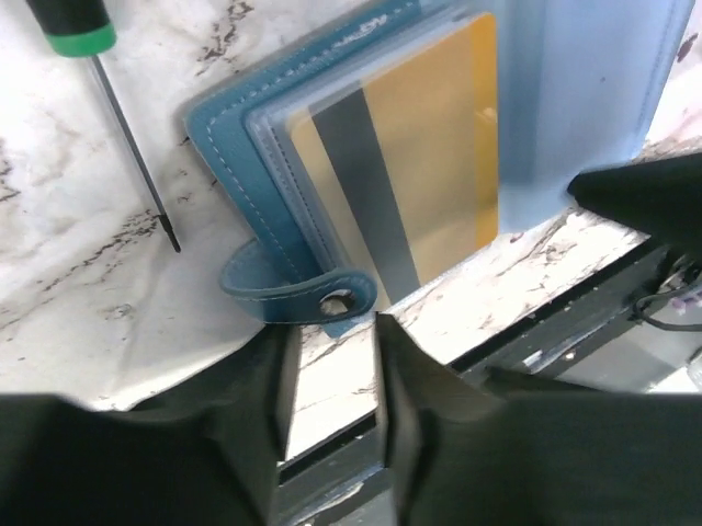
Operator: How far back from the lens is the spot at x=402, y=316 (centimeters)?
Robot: 18.8 centimeters
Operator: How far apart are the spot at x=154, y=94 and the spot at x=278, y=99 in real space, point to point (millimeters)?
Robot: 24 millimeters
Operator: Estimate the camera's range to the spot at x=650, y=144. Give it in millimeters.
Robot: 196 millimeters
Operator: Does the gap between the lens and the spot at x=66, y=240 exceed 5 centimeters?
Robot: Yes
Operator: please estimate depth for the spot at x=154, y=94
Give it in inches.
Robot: 3.3 inches
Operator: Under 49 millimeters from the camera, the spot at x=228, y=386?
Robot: No
